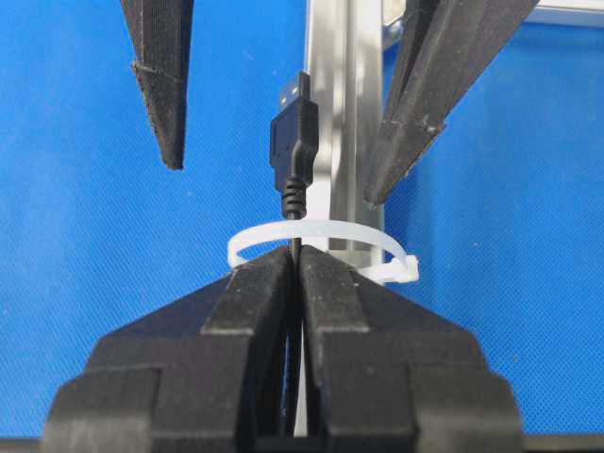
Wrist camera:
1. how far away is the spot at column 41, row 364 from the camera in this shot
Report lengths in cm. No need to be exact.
21 cm
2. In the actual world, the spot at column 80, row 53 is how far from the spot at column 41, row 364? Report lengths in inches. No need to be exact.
5 in
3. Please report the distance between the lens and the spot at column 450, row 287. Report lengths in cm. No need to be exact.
23 cm
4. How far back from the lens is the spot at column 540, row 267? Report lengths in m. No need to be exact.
0.24 m
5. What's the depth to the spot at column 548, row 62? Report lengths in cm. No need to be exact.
28 cm
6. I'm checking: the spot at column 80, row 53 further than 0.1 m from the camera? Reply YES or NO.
YES
